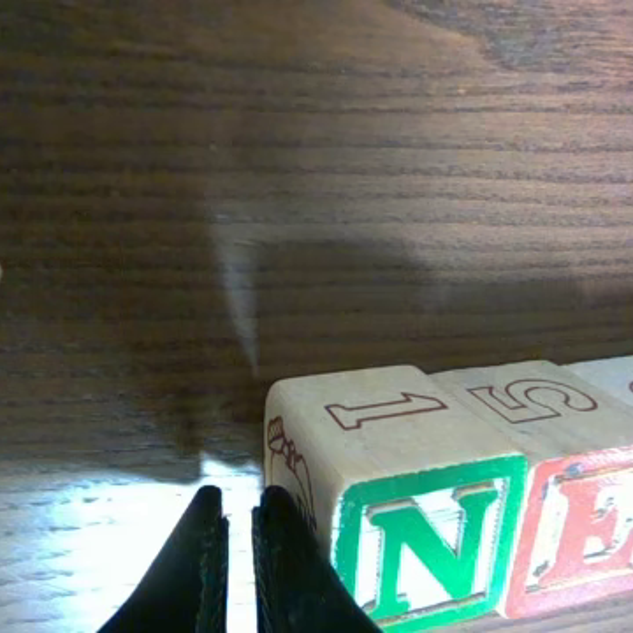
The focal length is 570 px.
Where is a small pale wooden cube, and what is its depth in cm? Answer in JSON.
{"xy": [602, 451], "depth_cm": 8.3}
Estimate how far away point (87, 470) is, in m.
0.097
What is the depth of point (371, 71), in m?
0.087
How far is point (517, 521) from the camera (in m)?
0.082
